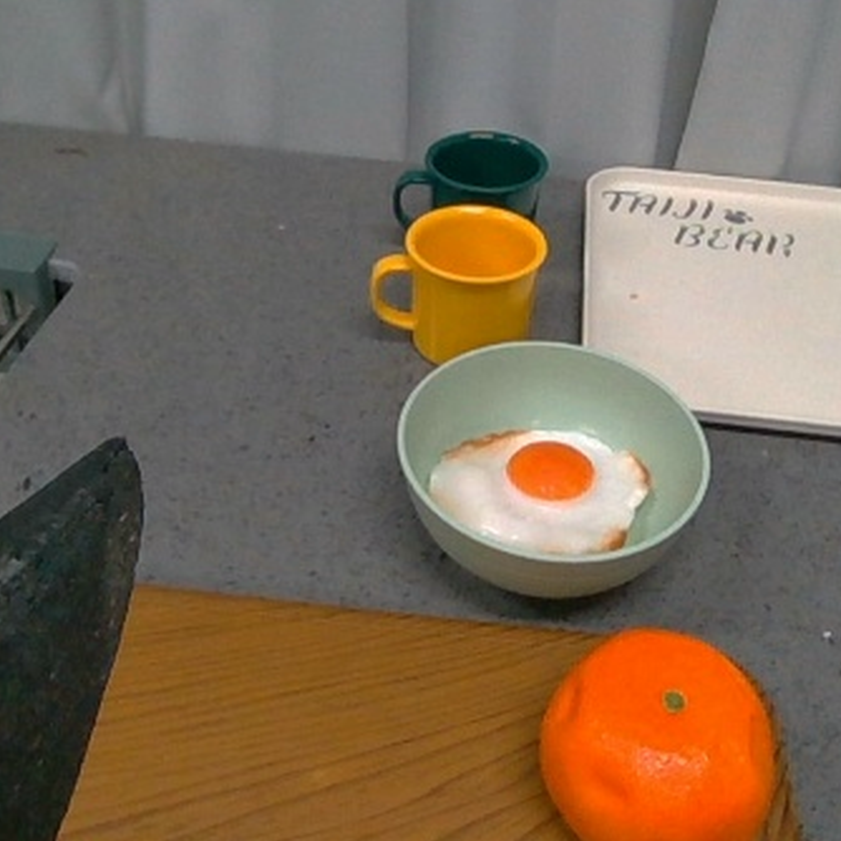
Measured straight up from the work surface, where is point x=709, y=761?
0.063m.
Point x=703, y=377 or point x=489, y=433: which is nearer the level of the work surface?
Point x=703, y=377.
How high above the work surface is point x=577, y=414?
0.032m.
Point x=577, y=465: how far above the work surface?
0.029m.
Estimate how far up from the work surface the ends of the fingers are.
0.276m.
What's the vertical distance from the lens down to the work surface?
0.347m.
